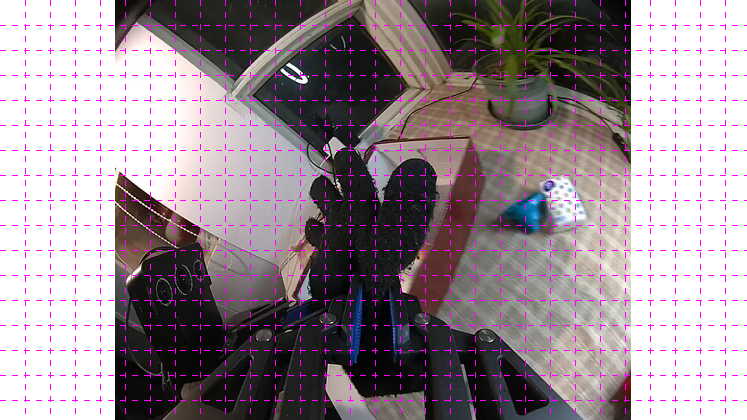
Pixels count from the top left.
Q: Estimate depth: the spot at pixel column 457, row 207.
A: 24 cm, roughly.
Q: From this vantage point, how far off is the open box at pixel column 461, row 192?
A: It's roughly 24 cm from the lens.
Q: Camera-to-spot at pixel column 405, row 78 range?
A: Depth: 56 cm.
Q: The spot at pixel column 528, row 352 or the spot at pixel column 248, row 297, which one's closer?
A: The spot at pixel column 528, row 352, by the look of it.
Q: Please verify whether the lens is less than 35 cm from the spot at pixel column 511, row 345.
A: Yes.
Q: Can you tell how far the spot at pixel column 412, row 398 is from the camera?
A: The spot at pixel column 412, row 398 sits about 20 cm away.
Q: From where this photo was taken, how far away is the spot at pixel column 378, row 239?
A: Estimated at 11 cm.
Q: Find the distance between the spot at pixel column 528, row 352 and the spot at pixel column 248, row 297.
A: Around 73 cm.
